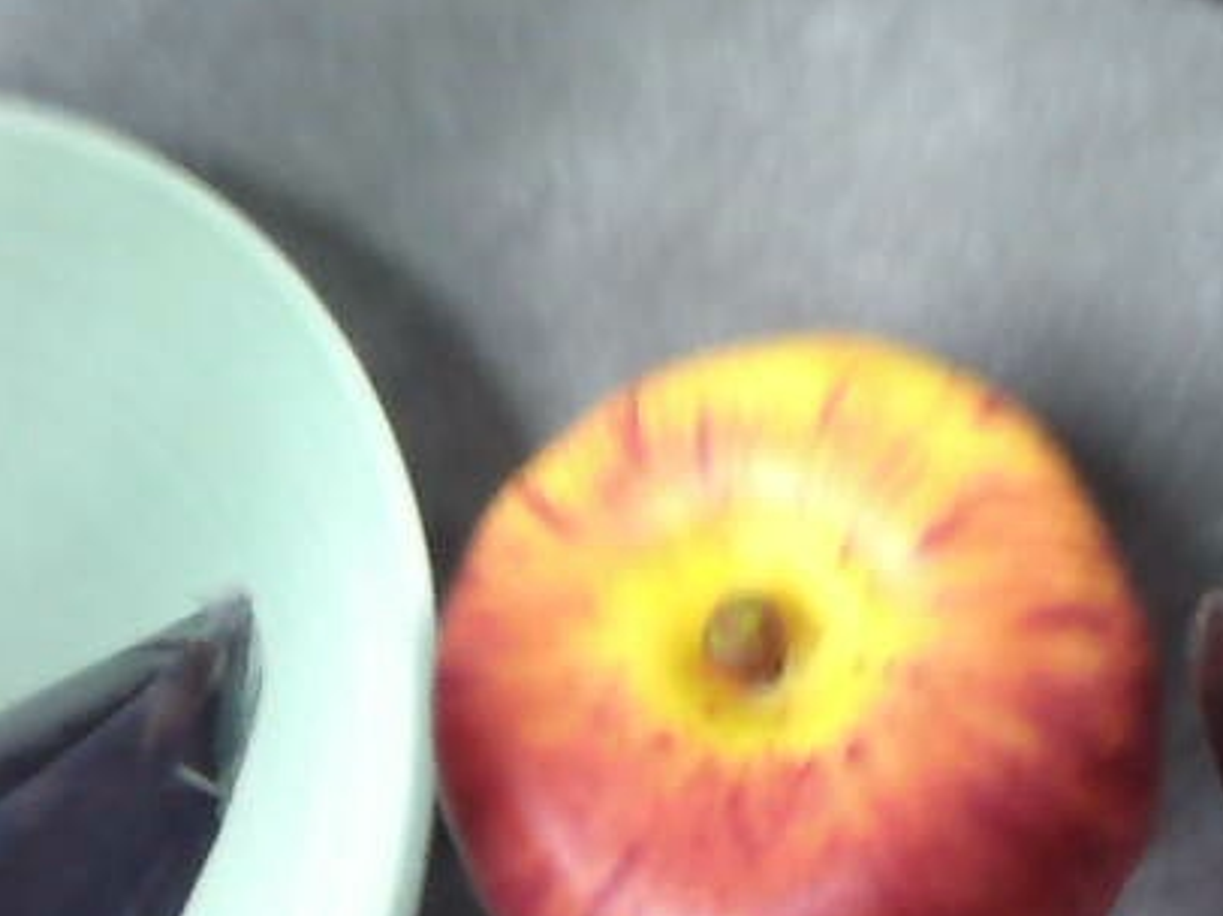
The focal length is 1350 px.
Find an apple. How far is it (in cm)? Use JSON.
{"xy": [790, 694], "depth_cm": 11.4}
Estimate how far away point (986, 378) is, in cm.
19.0
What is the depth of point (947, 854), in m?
0.106
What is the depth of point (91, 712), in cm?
10.3
